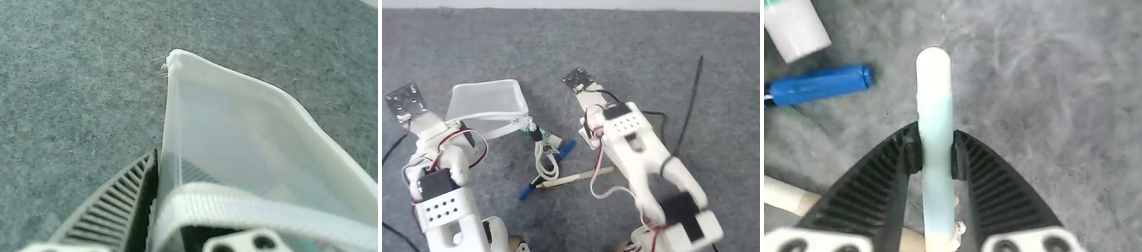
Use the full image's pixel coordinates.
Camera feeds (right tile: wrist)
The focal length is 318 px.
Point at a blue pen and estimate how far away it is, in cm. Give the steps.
Position in the image: (815, 87)
Edges: (800, 75), (806, 101)
Size in pixels = √((806 - 800)² + (101 - 75)²) = 27 px
True size ≈ 1.1 cm
Distance = focal length · true size / size in pixels = 318 · 1.1 / 27 = 13.0 cm
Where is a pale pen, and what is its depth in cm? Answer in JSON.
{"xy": [935, 93], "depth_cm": 10.8}
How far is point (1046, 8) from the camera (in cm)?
14.5
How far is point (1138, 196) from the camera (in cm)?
16.0
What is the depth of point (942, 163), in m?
0.12
